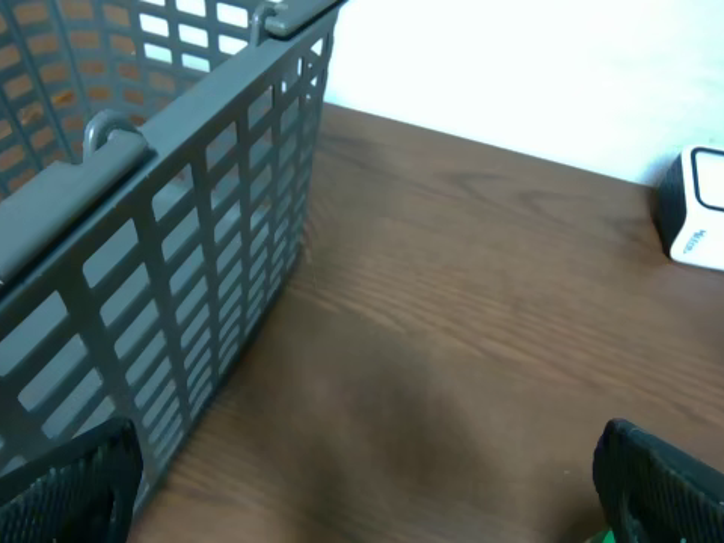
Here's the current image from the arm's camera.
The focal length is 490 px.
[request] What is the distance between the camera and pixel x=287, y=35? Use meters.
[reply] That's 0.206 meters.
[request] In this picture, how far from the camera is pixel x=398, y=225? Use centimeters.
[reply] It's roughly 53.1 centimeters from the lens.
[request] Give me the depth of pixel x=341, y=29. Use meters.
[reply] About 0.616 meters.
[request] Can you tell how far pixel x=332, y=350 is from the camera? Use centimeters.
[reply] It's roughly 41.9 centimeters from the lens.
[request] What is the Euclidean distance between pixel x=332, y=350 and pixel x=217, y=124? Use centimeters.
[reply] roughly 27.5 centimeters
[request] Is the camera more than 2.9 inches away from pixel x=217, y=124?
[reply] yes
